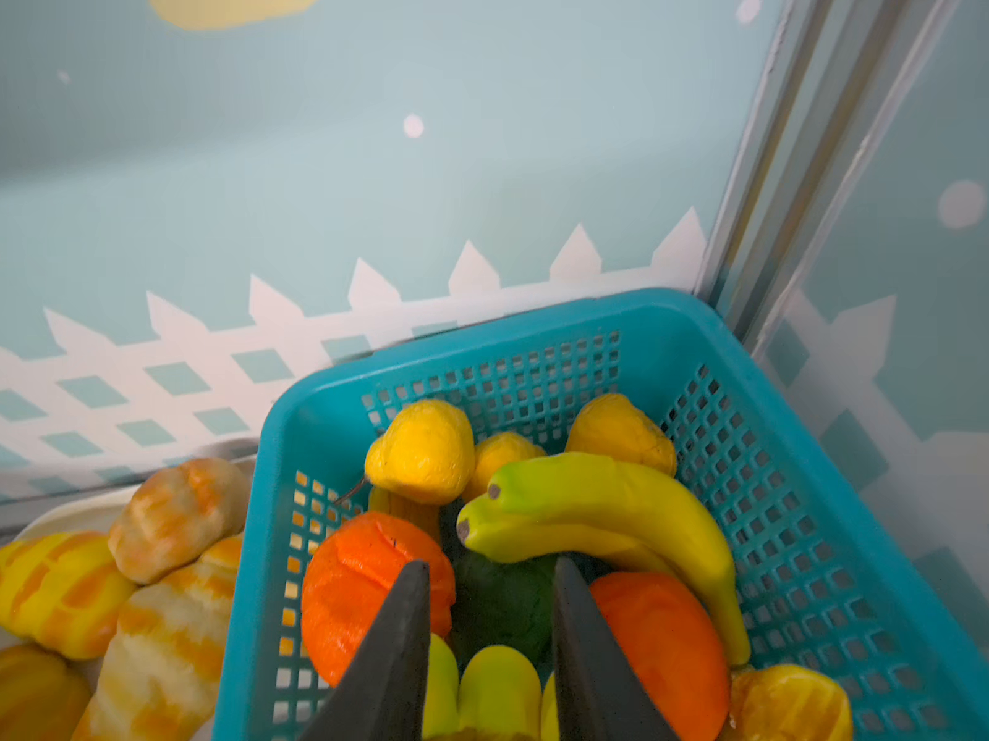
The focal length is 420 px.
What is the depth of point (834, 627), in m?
0.176
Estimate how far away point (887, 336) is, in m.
0.174
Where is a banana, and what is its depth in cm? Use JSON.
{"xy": [594, 505], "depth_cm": 18.4}
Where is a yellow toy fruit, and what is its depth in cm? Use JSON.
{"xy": [615, 430], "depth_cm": 24.5}
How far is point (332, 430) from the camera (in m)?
0.253
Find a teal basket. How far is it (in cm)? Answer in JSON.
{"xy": [842, 611], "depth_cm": 17.2}
